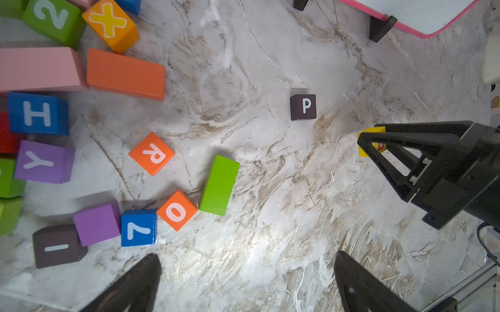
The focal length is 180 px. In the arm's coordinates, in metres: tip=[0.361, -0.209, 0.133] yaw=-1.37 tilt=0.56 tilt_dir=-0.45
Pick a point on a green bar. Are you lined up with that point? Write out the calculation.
Green bar: at (218, 185)
Spot straight below the gripper: (213, 207)
Offset right in the image ≈ 0.006 m
Offset up in the image ≈ 0.022 m
Image right, in the arm's axes = (cos(yaw), sin(yaw)) = (cos(-1.37), sin(-1.37)) = (0.199, -0.980)
Image up, in the arm's axes = (-sin(yaw), cos(yaw)) = (0.980, 0.199)
Move = offset right · image right + offset up · image up = 0.006 · (0.199, -0.980) + 0.022 · (0.980, 0.199) = (0.023, -0.002) m
Target = tip + move = (0.361, -0.209) + (0.023, -0.002) = (0.384, -0.211) m
Length of the move = √(0.023² + (-0.002)²) = 0.023 m
Lined up (within 0.02 m)? 0.023 ≥ 0.02, so no
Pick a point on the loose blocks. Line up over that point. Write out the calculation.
Loose blocks: at (40, 162)
Spot straight below the gripper: (213, 207)
Offset right in the image ≈ -0.141 m
Offset up in the image ≈ 0.049 m
Image right, in the arm's axes = (cos(yaw), sin(yaw)) = (cos(-1.37), sin(-1.37)) = (0.199, -0.980)
Image up, in the arm's axes = (-sin(yaw), cos(yaw)) = (0.980, 0.199)
Move = offset right · image right + offset up · image up = -0.141 · (0.199, -0.980) + 0.049 · (0.980, 0.199) = (0.020, 0.148) m
Target = tip + move = (0.361, -0.209) + (0.020, 0.148) = (0.381, -0.061) m
Length of the move = √(0.020² + 0.148²) = 0.149 m
Lined up before moving (within 0.02 m)? 0.149 ≥ 0.02, so no
